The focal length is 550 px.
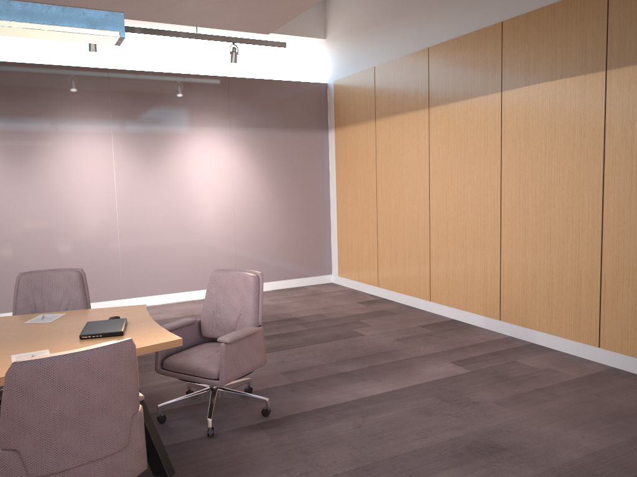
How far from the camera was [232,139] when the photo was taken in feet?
25.1

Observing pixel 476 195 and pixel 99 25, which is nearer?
pixel 99 25

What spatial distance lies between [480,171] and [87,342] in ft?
13.6

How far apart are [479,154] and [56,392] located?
4643 mm

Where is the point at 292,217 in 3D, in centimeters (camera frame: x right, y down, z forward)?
(-38, -32, 819)

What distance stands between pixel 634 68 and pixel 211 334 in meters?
3.72

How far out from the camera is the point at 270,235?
804cm

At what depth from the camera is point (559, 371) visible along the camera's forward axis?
14.6 ft

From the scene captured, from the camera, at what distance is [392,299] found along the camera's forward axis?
7194 millimetres

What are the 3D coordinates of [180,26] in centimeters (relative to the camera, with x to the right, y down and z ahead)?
(-184, -283, 735)

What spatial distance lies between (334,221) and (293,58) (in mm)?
2553

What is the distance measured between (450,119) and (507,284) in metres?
1.87

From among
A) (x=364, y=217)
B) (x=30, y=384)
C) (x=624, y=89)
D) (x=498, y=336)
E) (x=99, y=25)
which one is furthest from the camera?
(x=364, y=217)

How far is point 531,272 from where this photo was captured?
5.15 m

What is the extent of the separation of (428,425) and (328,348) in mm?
1806

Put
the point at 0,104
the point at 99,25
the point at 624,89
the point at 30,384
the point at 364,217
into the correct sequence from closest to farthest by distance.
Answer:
the point at 30,384 → the point at 99,25 → the point at 624,89 → the point at 0,104 → the point at 364,217

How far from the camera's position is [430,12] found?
615 centimetres

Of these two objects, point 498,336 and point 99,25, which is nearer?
point 99,25

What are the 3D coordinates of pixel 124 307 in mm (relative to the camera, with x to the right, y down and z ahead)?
(-1327, 471, 3777)

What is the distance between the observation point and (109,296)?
7.06m

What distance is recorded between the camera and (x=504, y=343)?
17.1 feet

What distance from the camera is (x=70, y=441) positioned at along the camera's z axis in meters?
2.15

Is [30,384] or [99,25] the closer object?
[30,384]
